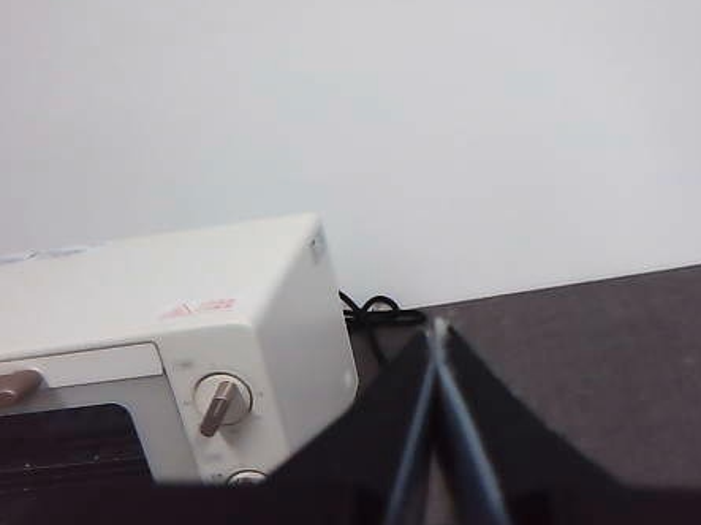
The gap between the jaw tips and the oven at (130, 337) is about 0.369 m.
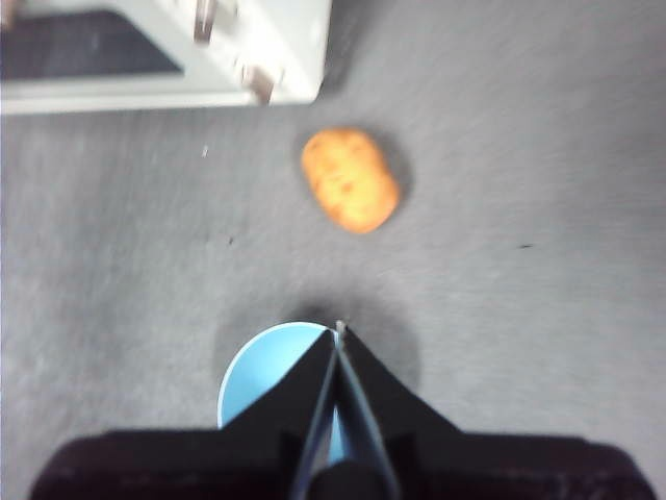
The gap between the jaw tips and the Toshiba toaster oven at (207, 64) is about 0.301 m.
